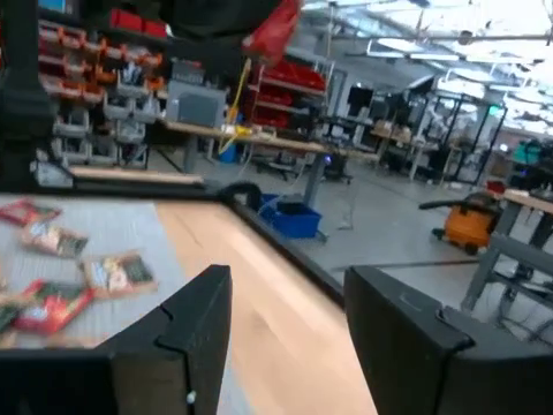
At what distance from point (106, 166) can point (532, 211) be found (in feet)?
9.081

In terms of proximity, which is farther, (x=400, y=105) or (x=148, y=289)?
(x=400, y=105)

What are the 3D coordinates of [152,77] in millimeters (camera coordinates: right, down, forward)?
(-731, -762, 2139)

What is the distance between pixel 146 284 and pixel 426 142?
548.8cm

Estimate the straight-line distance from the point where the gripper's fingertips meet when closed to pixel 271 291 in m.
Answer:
0.377

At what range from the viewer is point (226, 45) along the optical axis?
0.860ft

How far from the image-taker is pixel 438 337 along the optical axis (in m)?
0.064

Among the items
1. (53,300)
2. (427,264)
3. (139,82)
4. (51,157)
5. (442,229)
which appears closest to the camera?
(53,300)

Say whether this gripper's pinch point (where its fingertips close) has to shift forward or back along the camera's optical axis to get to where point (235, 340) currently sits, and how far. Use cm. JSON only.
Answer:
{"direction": "forward", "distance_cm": 25.8}

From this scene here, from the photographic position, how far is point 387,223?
13.589 ft

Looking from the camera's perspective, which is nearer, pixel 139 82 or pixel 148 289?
pixel 148 289

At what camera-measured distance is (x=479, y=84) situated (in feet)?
16.696

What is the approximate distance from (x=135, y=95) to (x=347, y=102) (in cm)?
368.0

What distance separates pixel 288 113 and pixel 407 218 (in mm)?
1855

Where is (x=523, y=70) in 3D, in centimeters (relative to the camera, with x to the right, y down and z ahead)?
(312.4, -173.3, 490.7)

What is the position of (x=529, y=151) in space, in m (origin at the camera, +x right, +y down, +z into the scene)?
(2.979, -0.660, 4.573)

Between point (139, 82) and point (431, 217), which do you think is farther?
point (431, 217)

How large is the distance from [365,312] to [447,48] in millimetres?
5939

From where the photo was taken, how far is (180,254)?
508mm

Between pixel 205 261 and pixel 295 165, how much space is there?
401.1cm

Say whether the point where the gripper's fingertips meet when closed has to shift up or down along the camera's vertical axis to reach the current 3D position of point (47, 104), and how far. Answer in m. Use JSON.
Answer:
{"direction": "up", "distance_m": 0.174}

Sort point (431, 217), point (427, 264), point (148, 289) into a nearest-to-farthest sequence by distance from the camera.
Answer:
point (148, 289)
point (427, 264)
point (431, 217)

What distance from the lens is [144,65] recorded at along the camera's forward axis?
2.077 metres

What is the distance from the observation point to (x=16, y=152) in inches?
21.47

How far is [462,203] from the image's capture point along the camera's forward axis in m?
3.757

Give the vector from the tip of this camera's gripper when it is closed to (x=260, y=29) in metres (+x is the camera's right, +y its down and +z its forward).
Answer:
(-0.014, -0.140, 0.141)

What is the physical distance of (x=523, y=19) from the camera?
4789 millimetres
